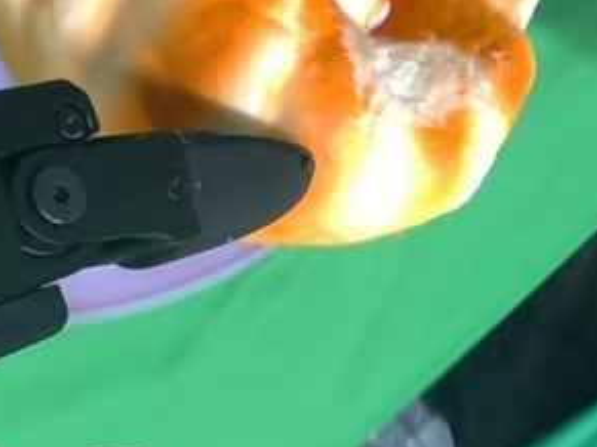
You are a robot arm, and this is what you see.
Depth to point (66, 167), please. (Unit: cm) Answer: 10.8 centimetres
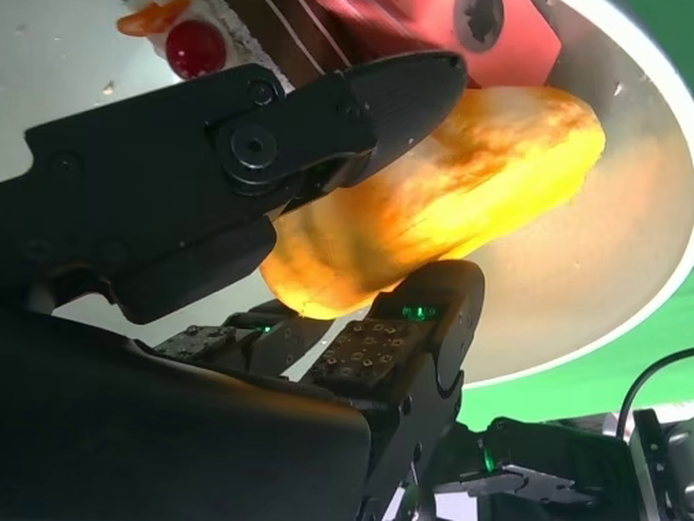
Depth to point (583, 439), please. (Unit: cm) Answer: 26.6 centimetres
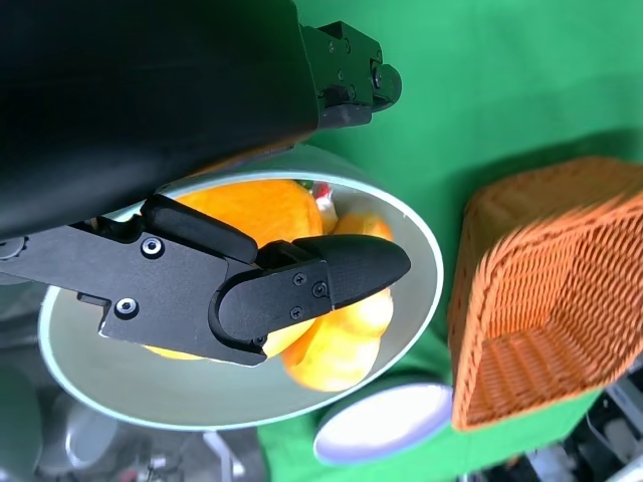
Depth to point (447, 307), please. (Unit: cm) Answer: 40.0 centimetres
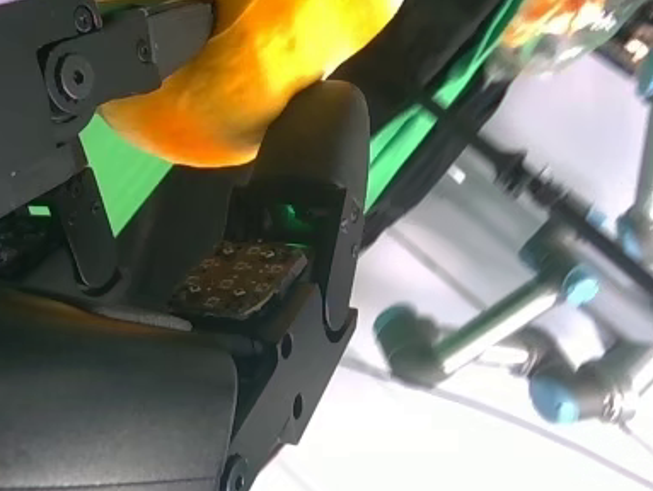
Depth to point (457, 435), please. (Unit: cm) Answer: 198.8 centimetres
